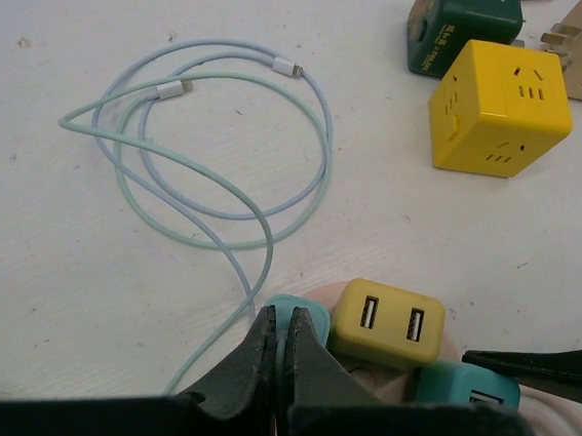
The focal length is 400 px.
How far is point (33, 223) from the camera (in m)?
0.217
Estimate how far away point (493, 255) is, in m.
0.258
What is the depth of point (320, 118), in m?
0.270
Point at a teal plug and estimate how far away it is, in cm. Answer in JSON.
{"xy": [449, 382], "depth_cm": 14.3}
